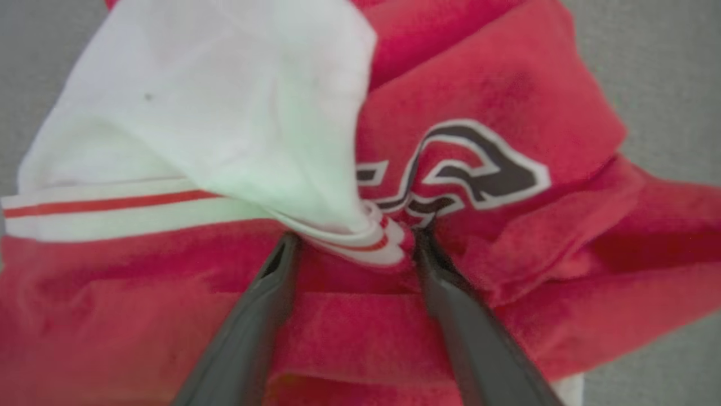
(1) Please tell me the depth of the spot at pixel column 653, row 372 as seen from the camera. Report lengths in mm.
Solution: 132 mm, roughly.
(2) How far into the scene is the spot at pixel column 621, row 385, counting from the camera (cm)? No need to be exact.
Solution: About 13 cm from the camera.
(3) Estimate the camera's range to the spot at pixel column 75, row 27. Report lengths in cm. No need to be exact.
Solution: Roughly 14 cm from the viewpoint.
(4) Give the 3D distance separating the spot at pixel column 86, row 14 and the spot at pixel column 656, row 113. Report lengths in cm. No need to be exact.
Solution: That's roughly 31 cm.
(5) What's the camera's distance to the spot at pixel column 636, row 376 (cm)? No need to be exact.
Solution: It's 13 cm away.
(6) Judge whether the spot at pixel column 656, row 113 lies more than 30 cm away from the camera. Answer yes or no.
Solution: No.
